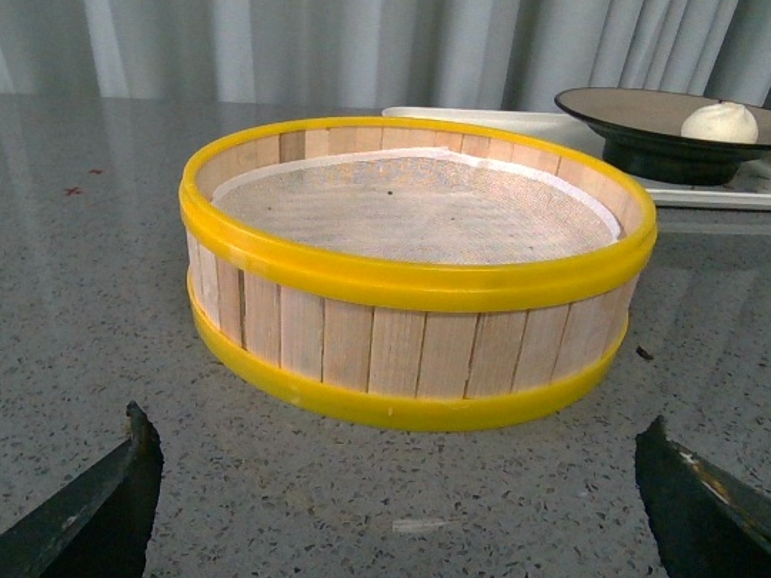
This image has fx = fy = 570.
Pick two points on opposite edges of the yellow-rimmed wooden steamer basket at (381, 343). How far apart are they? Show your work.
Actual span: about 17.6 cm
Edges: (191, 258), (632, 290)
Span in pixels = sqrt((632 - 191)^2 + (290 - 258)^2) = 442 px
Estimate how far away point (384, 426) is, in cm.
21.4
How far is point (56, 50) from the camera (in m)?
0.702
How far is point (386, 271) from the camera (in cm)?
18.3
